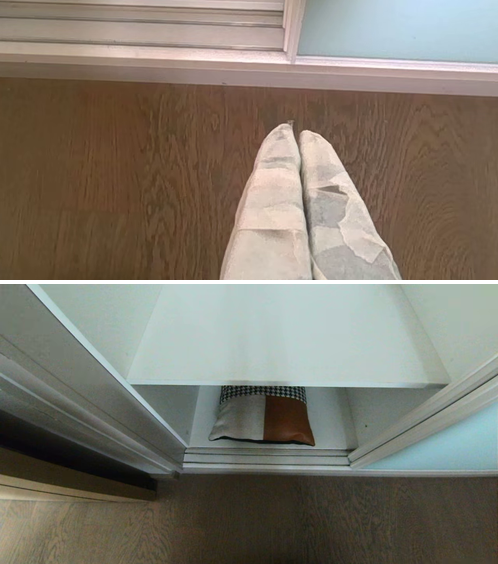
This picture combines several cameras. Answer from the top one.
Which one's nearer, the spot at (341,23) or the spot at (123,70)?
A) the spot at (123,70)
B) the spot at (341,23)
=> B
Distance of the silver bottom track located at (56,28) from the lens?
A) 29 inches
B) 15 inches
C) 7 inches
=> A
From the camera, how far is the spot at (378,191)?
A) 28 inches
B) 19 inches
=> A
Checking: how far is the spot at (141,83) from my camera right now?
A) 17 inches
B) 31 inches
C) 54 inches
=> B
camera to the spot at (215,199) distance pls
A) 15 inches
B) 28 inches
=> B
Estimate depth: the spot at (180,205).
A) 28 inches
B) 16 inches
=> A
